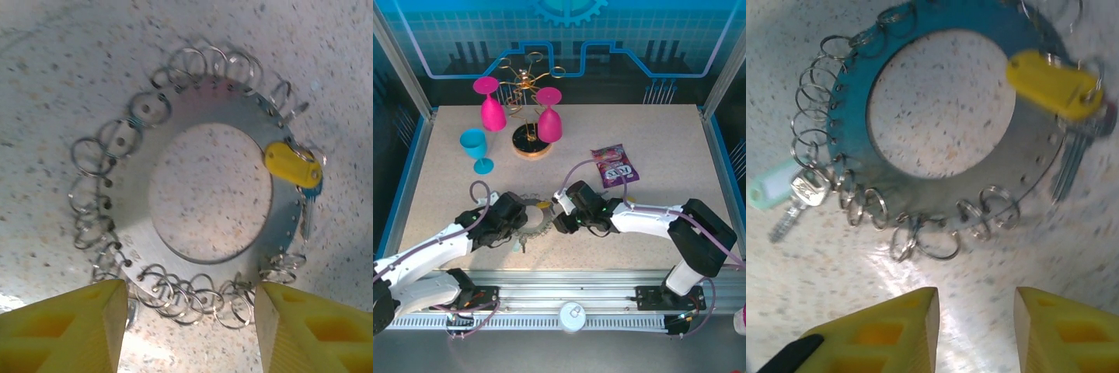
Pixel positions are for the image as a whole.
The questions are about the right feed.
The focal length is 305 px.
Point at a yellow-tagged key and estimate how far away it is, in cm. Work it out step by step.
Pixel: (1052, 85)
Edge pixels: (1006, 67), (1100, 105)
Apparent span = sqrt((1100 - 1006)^2 + (105 - 67)^2) = 101 px
Physical span: about 4.9 cm
Distance from the camera = focal length * physical span / apparent span = 305 * 4.9 / 101 = 14.8 cm
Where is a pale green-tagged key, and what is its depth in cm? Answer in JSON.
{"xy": [776, 190], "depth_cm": 18.5}
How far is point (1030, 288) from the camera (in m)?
0.088
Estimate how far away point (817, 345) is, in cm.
6.0
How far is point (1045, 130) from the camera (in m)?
0.145
